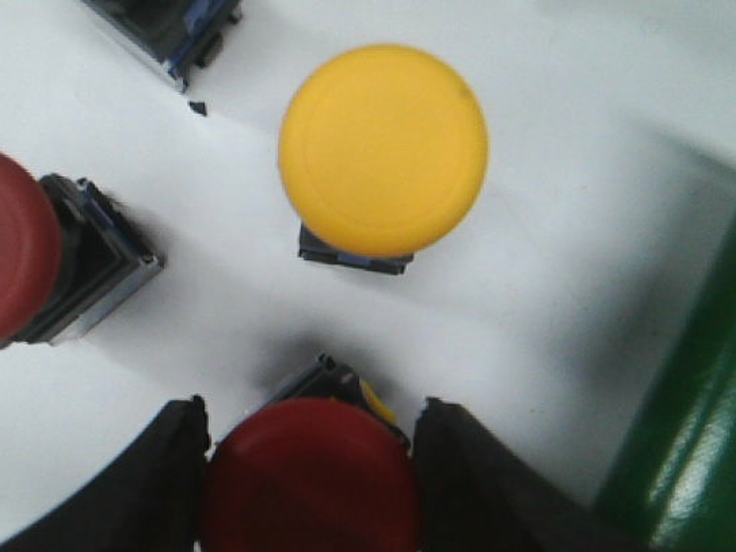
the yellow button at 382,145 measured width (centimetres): 3.8
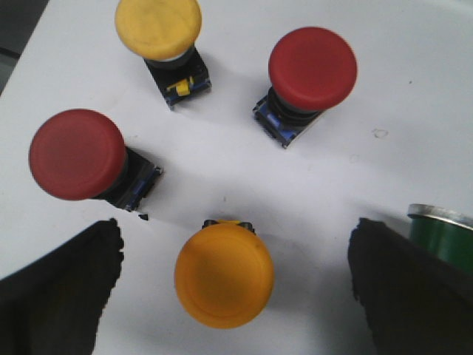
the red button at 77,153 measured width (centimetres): 3.8
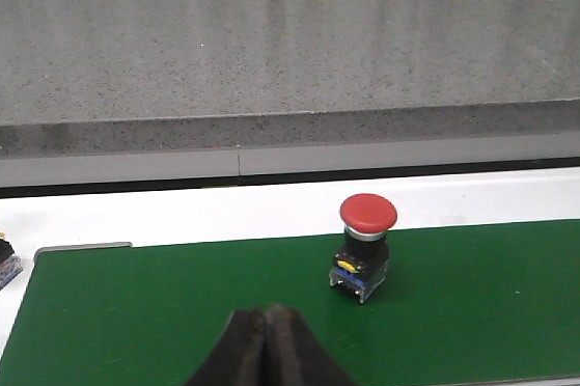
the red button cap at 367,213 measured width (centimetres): 3.8
